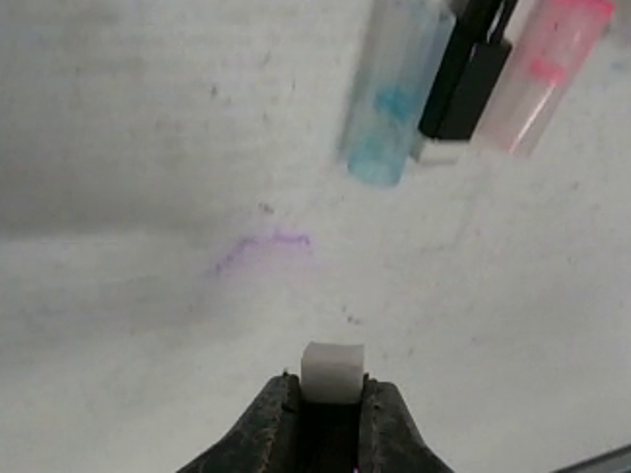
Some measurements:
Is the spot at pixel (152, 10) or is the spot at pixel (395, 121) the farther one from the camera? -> My answer is the spot at pixel (395, 121).
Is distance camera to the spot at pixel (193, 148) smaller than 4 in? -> no
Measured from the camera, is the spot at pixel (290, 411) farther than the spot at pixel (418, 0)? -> no
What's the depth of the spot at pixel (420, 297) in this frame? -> Estimated at 8.8 in.
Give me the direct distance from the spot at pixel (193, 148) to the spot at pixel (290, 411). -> The distance is about 2.4 in.
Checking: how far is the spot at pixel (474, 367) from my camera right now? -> About 10.6 in from the camera.
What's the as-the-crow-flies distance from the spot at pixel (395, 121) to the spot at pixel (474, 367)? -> It's about 5.1 in.
